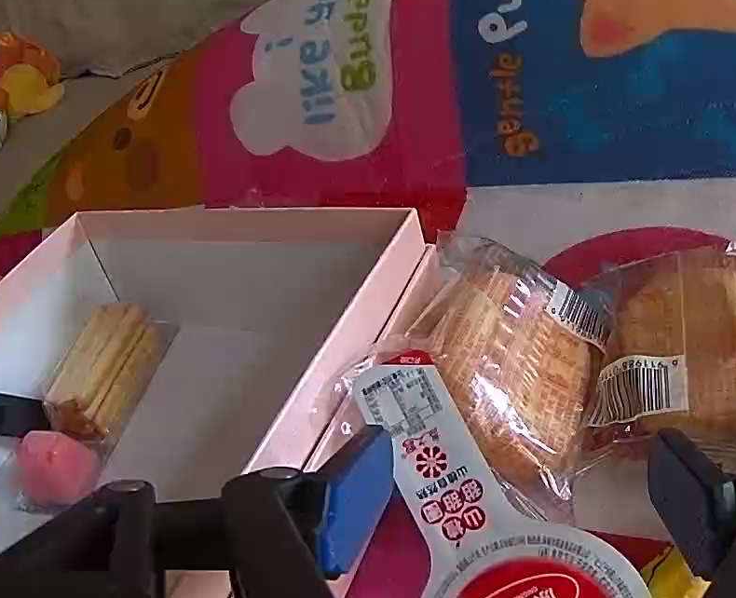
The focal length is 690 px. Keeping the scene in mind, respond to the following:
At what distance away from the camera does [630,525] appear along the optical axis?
0.651 ft

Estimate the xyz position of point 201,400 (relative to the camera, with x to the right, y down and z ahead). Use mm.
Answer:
(-73, 43, 295)

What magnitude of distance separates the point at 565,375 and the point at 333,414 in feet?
0.253

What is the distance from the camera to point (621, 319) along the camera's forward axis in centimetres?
22.4

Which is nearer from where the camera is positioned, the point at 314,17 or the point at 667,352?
the point at 667,352

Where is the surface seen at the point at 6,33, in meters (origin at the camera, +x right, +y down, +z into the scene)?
(-0.856, -0.574, 1.357)

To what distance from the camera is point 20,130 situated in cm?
120.5

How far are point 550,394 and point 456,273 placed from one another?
0.178ft

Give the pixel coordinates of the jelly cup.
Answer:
[538,589]

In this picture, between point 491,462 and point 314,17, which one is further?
point 314,17

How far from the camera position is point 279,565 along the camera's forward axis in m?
0.074

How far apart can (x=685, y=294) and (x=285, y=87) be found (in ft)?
0.935

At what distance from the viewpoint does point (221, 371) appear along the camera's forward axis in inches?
11.94

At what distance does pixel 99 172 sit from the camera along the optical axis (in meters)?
0.516

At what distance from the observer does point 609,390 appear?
0.210 meters

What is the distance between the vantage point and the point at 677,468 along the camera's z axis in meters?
0.101

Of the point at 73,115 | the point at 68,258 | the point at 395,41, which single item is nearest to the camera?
the point at 68,258

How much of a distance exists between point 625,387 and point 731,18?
191mm
